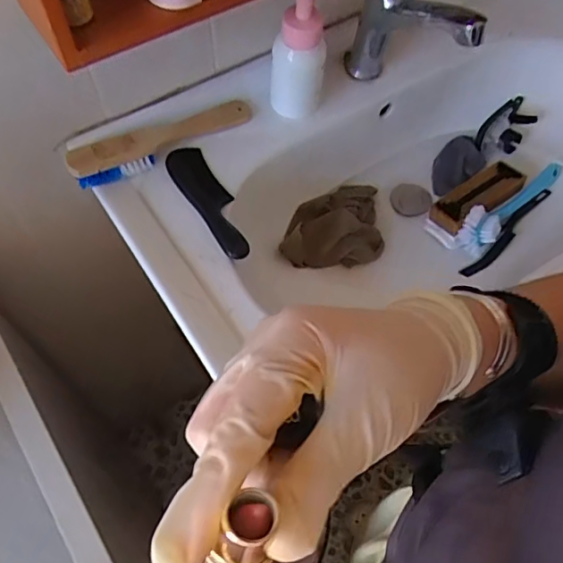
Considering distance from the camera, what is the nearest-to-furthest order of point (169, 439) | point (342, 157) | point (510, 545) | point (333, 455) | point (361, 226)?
point (333, 455) < point (510, 545) < point (361, 226) < point (342, 157) < point (169, 439)

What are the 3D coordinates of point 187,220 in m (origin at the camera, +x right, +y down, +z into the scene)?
(-0.109, -0.069, 0.636)

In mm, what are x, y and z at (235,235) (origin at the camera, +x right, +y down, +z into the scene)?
(-52, -50, 616)

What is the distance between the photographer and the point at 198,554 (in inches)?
5.68

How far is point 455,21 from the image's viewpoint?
599 millimetres

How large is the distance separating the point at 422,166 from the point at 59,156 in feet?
1.771

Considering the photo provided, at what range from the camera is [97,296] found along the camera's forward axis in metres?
0.880

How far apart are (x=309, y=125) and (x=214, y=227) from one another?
22.7 cm

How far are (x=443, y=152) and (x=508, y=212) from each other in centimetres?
14.0

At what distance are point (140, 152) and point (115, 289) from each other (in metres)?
0.307

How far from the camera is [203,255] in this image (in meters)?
0.613

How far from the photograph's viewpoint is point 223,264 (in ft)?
1.992

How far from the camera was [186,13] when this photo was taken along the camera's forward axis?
512 mm

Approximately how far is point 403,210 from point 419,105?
6.19 inches

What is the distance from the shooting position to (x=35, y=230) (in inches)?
28.05

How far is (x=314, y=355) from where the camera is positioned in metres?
0.180

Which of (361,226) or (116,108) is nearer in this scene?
(116,108)

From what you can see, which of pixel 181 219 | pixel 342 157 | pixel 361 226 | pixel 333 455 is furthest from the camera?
pixel 342 157

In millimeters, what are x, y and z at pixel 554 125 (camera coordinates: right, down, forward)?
(413, -234, 848)

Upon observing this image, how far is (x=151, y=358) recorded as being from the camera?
102.5 centimetres

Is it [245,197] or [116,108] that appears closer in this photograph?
[116,108]

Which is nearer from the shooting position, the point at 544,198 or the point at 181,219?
the point at 181,219

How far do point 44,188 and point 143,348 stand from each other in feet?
1.331
